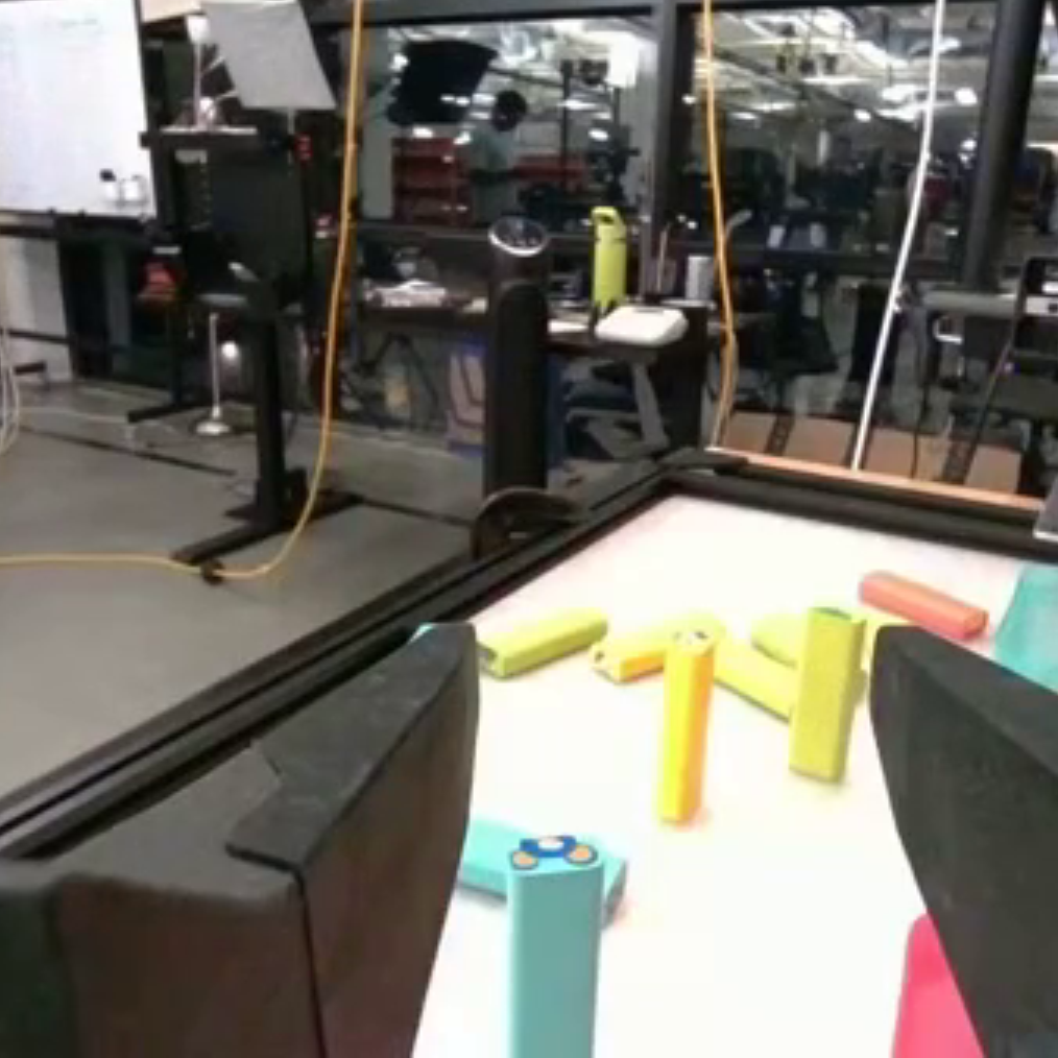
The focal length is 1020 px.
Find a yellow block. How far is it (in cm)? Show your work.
Position in the image: (693, 655)
Edges: (678, 822), (692, 635)
Apparent span = √((692 - 678)² + (822 - 635)²) = 188 px
Actual span ≈ 7.8 cm
Distance = focal length · actual span / apparent span = 1020 · 7.8 / 188 = 42.3 cm
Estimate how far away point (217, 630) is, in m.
2.641
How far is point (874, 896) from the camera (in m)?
0.369
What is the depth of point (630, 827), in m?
0.404
